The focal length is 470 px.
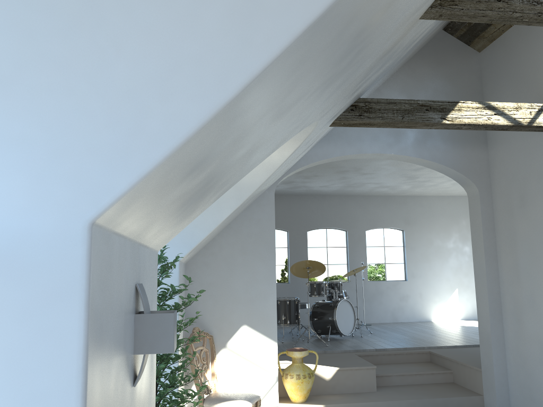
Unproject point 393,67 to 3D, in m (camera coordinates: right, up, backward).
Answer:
(1.21, 1.35, -4.64)

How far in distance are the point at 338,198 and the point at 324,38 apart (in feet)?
32.4

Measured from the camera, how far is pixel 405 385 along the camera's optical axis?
6361 mm

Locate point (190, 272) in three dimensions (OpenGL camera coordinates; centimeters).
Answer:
(-90, -77, -524)

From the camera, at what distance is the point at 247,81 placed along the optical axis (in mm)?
1002

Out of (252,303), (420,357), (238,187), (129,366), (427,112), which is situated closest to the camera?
(129,366)

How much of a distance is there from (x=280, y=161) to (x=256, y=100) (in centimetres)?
272

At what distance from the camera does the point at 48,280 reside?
93 centimetres

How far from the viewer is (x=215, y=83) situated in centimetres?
99

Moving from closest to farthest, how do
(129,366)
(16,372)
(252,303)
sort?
(16,372), (129,366), (252,303)

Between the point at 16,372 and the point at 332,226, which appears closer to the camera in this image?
the point at 16,372

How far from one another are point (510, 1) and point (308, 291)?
6419 mm

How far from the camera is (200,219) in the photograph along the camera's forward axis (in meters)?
4.11

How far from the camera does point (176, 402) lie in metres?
3.18

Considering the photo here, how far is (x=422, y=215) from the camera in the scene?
11193 mm

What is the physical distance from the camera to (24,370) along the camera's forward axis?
901 millimetres

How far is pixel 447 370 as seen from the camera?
6.50 metres

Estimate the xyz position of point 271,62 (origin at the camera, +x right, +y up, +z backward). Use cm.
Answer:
(0, 30, -100)

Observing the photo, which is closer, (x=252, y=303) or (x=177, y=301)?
(x=177, y=301)

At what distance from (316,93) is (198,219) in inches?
94.6

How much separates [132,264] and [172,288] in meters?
2.06

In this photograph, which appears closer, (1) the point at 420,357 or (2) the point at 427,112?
(2) the point at 427,112

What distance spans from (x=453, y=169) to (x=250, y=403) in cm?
366
